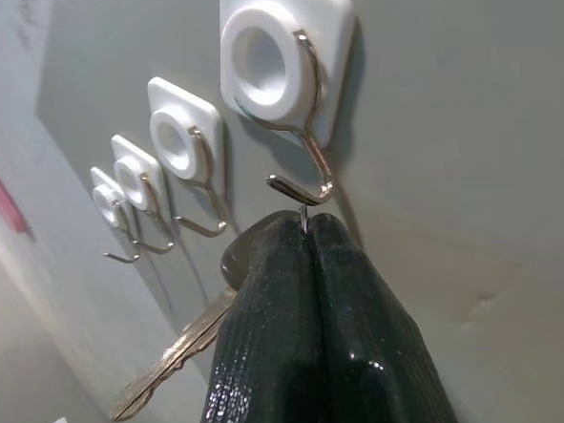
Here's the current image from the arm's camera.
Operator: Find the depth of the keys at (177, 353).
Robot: 4 in
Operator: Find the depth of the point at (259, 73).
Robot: 4 in
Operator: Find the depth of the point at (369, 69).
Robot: 4 in
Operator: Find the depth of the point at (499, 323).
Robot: 4 in
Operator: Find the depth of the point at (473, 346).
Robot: 4 in
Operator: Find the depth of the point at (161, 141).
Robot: 6 in
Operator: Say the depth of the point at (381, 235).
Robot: 5 in
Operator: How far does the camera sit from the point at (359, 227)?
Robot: 5 in
